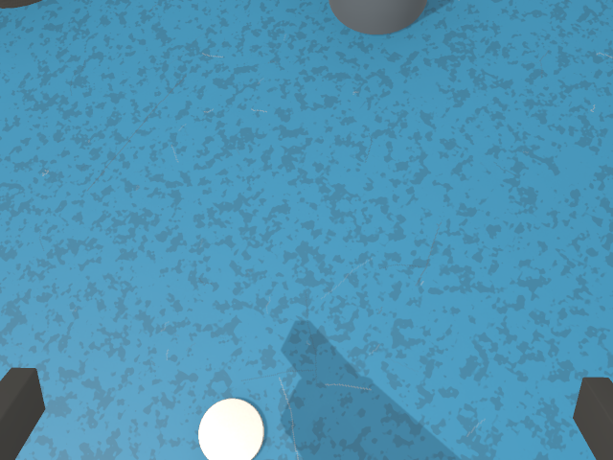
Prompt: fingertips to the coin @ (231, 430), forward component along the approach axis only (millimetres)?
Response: roughly 53 mm

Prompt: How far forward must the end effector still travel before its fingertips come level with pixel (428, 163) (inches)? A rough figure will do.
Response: roughly 5 in

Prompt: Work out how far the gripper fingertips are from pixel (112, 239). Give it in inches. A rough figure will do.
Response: roughly 5 in

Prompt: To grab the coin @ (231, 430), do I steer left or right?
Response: left

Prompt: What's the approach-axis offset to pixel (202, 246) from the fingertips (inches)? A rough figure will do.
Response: roughly 4 in

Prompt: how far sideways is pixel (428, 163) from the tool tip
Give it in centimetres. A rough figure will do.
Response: right: 4 cm

